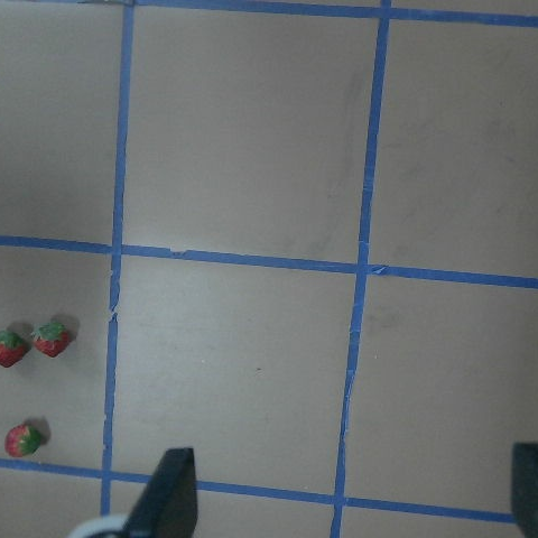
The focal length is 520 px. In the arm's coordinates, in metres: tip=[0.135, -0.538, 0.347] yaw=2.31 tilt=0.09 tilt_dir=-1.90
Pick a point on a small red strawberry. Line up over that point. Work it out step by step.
Small red strawberry: pixel (52, 339)
Going straight down, the gripper lands at: (343, 319)
Error right in the picture ≈ -0.283 m
Error up in the picture ≈ -0.012 m
Picture right, in the arm's axes = (cos(yaw), sin(yaw)) = (cos(2.31), sin(2.31)) = (-0.674, 0.739)
Picture up, in the arm's axes = (-sin(yaw), cos(yaw)) = (-0.739, -0.674)
Move = error right × picture right + error up × picture up = -0.283 × (-0.674, 0.739) + (-0.012) × (-0.739, -0.674) = (0.200, -0.201) m
Target = tip + move = (0.135, -0.538) + (0.200, -0.201) = (0.335, -0.739) m
Distance to move = √(0.200² + (-0.201)²) = 0.284 m
Lined up already (within 0.02 m)? 0.284 ≥ 0.02, so no
